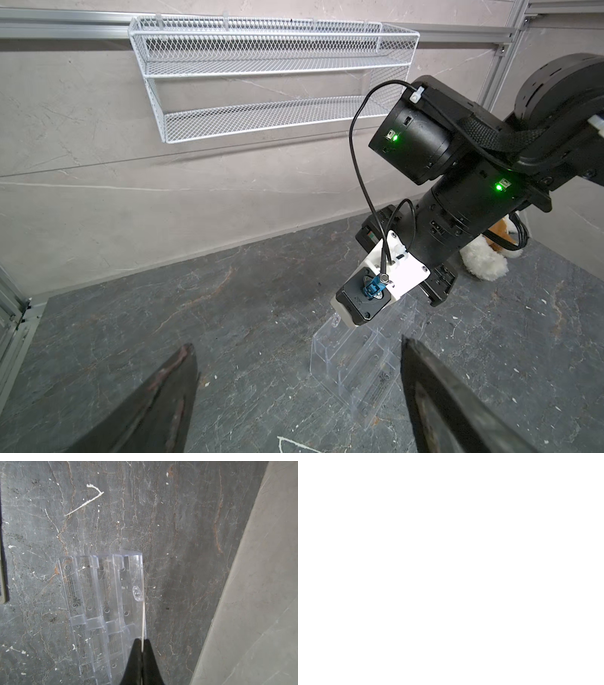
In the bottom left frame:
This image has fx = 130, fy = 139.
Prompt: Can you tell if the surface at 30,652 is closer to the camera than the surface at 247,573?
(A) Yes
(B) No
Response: A

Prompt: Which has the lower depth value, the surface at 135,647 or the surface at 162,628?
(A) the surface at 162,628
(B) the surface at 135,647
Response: B

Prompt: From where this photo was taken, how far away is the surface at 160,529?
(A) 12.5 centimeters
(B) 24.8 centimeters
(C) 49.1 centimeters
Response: B

